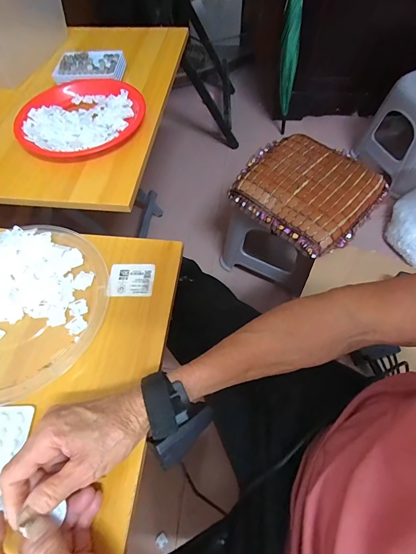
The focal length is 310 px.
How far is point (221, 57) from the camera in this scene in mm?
1192

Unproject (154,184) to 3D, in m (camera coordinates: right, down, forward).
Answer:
(-0.182, -0.314, 1.048)

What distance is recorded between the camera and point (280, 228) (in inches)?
26.36

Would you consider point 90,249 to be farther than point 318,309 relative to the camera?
Yes

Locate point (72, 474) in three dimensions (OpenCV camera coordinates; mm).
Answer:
(-107, 156, 243)

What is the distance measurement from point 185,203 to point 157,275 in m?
0.693

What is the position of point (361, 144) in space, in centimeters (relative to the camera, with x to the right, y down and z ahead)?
(53.5, -46.1, 106.9)

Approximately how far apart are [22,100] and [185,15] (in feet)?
2.513

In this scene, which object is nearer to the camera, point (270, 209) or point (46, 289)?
point (46, 289)

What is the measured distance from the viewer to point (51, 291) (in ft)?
1.261

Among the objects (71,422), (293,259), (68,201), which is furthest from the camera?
(293,259)

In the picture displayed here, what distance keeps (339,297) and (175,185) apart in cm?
87.6

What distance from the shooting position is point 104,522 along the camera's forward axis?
0.885 feet

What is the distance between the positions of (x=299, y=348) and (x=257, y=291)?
671mm

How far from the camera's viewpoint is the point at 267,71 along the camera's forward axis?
1.151 m

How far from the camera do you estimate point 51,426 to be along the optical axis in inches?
9.90

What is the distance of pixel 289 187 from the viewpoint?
0.682 m

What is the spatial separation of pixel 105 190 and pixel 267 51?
3.130 feet

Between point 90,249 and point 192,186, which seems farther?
point 192,186

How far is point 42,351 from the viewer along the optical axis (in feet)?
1.157

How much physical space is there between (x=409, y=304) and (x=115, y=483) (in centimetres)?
30.2

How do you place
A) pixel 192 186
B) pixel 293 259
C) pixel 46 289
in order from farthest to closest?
pixel 192 186 → pixel 293 259 → pixel 46 289

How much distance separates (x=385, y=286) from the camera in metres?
0.270
